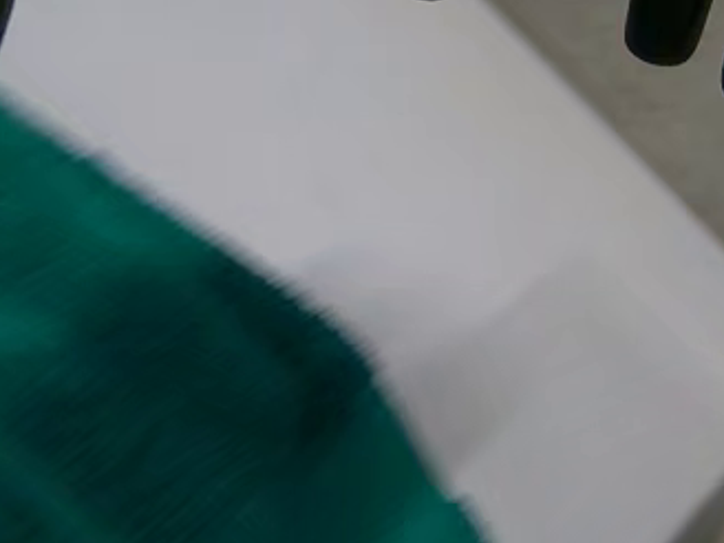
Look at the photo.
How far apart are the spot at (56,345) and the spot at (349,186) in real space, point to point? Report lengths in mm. 177 millimetres.
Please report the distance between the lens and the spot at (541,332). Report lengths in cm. 39.7 centimetres.
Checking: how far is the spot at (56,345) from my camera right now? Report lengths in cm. 23.5 centimetres.
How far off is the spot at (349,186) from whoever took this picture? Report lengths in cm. 38.4 centimetres.
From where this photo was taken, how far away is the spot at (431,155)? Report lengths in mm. 446 millimetres.
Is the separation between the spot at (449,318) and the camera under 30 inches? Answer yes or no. Yes.
